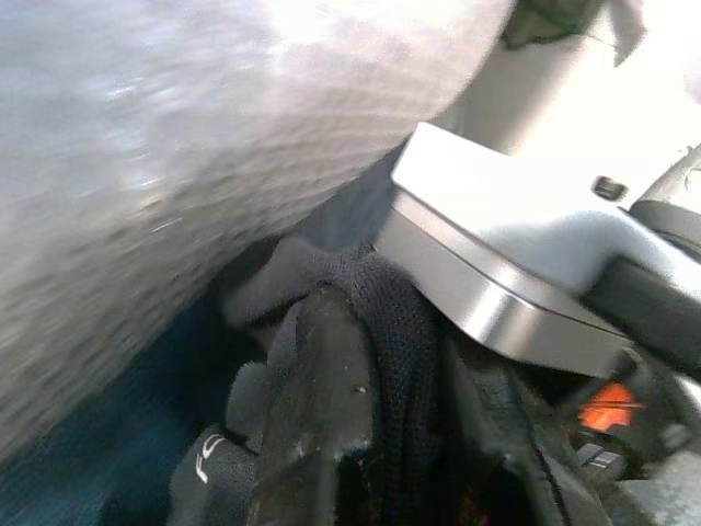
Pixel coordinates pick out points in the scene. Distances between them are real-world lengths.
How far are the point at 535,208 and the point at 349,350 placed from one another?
33mm

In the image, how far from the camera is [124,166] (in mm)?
71

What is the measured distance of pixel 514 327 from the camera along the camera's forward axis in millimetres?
65

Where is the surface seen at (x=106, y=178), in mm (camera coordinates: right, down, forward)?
(-39, -13, 70)

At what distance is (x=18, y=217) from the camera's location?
63 mm

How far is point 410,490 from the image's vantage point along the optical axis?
64mm

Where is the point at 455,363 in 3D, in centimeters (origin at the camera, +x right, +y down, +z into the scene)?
(1.5, 1.5, 6.7)

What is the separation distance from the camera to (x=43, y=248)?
70 millimetres

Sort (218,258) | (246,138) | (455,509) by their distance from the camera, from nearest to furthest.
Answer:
1. (455,509)
2. (246,138)
3. (218,258)

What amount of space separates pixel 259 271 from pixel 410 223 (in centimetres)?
5.9

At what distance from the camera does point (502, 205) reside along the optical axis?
0.066 metres

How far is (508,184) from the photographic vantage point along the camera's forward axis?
66 millimetres

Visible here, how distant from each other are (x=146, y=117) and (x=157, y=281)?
0.048m

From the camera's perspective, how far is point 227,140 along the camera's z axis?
0.087m

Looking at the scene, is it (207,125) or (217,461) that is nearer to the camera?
(207,125)

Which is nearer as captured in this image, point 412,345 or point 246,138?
point 412,345

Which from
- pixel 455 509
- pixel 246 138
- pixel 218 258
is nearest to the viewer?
pixel 455 509

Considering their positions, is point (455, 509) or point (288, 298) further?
point (288, 298)

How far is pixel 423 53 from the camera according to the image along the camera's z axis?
5.34 inches

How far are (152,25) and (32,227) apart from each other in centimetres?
3.4

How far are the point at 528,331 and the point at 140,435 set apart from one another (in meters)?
0.122

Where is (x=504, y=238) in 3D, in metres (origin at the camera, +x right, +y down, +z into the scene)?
(0.022, -0.003, 0.065)

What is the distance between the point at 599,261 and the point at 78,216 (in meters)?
0.079
